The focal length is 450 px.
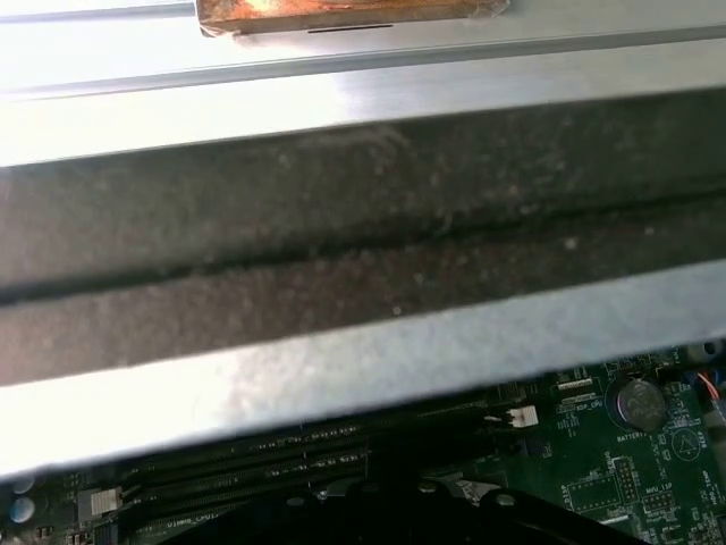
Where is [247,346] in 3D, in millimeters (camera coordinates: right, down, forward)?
(-7, 4, 27)

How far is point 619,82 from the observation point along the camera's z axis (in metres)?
0.240

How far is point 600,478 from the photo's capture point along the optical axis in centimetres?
17.5

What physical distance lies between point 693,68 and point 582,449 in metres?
0.219

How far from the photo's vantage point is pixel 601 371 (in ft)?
0.605

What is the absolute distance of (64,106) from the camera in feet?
0.689

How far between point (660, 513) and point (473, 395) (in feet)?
0.288

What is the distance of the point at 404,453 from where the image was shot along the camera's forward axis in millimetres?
167

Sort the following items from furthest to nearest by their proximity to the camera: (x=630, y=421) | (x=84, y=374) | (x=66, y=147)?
(x=66, y=147)
(x=630, y=421)
(x=84, y=374)

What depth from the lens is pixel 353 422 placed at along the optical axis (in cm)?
16.9

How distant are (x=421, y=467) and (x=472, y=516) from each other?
0.080 metres

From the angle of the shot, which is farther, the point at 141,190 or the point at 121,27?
the point at 121,27

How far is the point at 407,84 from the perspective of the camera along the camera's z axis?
0.749 ft

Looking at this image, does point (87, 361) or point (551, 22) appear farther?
point (551, 22)

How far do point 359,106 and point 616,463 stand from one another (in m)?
0.195

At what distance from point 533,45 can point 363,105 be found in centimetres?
10.1

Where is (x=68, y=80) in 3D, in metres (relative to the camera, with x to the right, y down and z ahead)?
(-0.142, -0.095, 0.213)

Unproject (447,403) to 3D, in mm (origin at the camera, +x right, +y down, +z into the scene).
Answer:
(32, 48, 173)

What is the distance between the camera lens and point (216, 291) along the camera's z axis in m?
0.028

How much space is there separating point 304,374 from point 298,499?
8.0 cm

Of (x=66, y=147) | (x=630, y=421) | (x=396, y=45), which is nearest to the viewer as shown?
(x=630, y=421)

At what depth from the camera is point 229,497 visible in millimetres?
160
